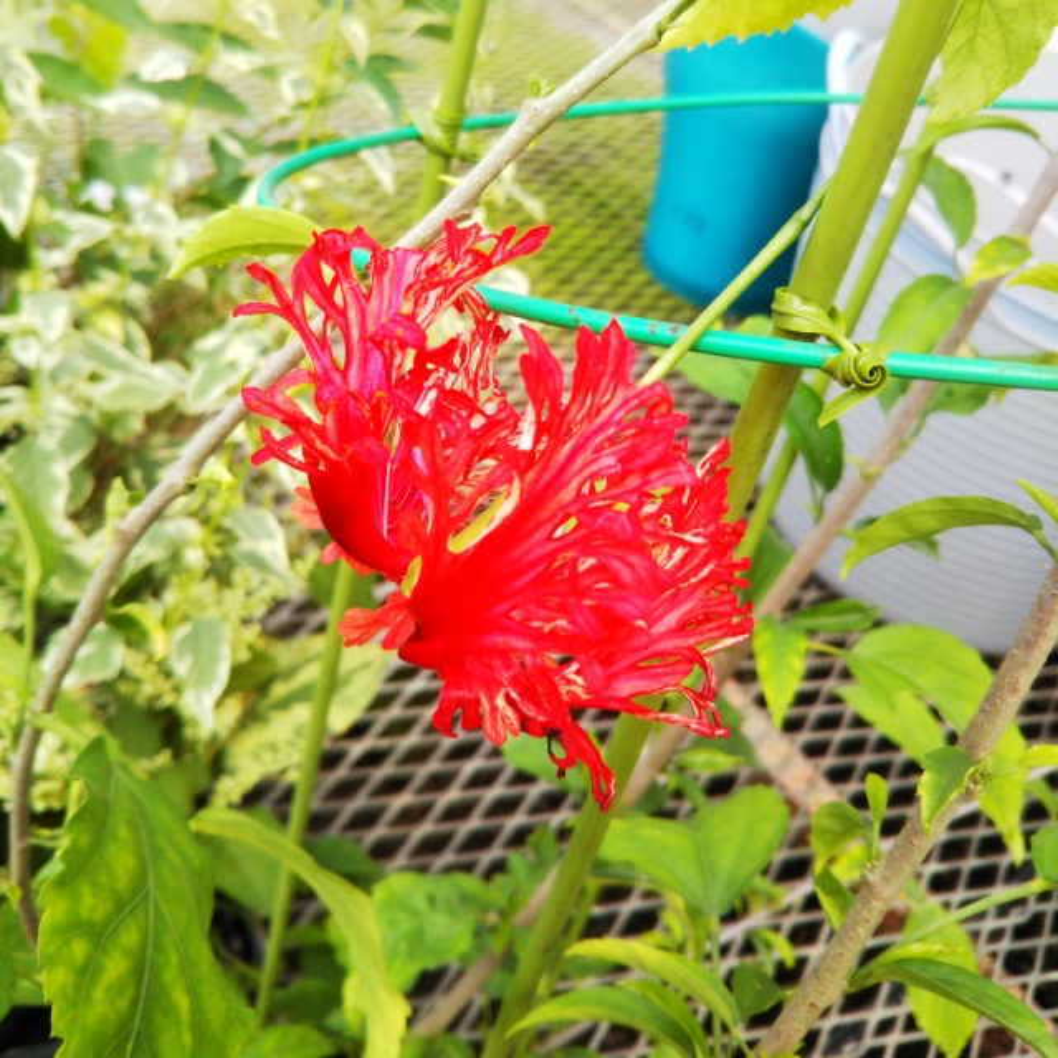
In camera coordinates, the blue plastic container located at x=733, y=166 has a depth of 736 mm.
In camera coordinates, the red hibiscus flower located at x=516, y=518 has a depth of 234 mm.
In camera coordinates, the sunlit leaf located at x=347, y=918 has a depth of 347 mm.
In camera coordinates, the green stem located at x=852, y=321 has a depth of 365 mm.
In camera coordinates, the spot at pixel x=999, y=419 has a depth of 497 mm.
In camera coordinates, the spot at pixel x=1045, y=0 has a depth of 254 mm.
